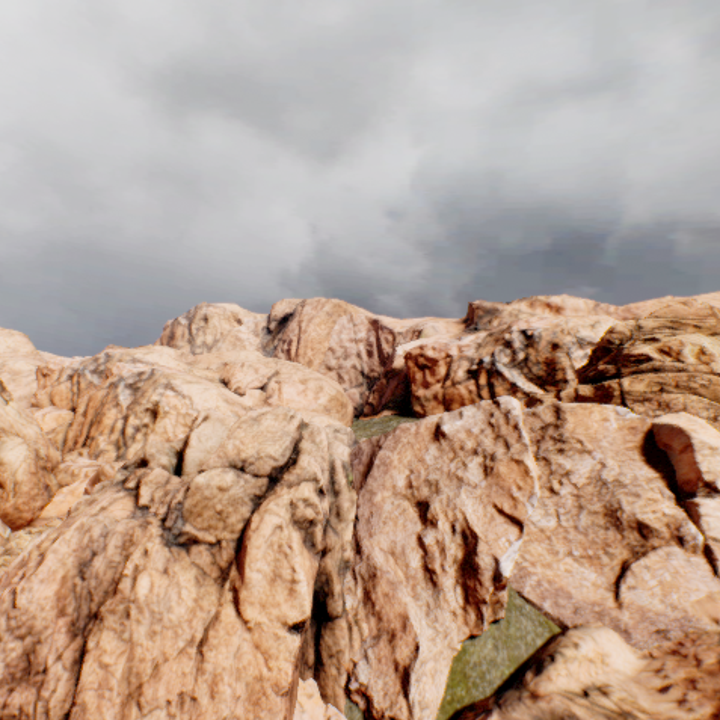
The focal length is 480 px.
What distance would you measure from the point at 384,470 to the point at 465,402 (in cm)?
5584

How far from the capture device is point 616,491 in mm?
14140

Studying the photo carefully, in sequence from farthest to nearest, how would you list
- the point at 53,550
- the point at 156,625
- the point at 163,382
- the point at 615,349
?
the point at 163,382, the point at 615,349, the point at 53,550, the point at 156,625

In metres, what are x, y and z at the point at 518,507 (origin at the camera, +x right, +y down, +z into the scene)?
(3.97, 3.79, 12.73)

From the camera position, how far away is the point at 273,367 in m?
78.4

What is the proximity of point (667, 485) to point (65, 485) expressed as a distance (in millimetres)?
47639

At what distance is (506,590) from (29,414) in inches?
2037

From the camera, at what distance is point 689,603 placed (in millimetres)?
12129

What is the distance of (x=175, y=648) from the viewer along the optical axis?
11566mm

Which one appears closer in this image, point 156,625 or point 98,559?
point 156,625

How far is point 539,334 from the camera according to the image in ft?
219

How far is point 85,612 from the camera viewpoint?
12749mm

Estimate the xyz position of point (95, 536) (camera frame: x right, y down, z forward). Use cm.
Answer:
(-779, 522, 1357)

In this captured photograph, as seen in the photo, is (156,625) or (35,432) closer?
(156,625)

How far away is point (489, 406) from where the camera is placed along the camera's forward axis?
49.4ft

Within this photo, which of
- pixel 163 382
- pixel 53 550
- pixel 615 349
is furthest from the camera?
pixel 163 382

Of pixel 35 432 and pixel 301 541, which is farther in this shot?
pixel 35 432

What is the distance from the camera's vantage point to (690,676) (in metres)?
10.1

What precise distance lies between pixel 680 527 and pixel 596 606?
2.98 metres

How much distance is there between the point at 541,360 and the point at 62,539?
61720 millimetres

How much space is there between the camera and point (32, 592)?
12131 mm

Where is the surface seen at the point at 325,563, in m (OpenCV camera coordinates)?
(-1.02, 5.71, 13.46)

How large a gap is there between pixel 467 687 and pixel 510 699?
1483 millimetres
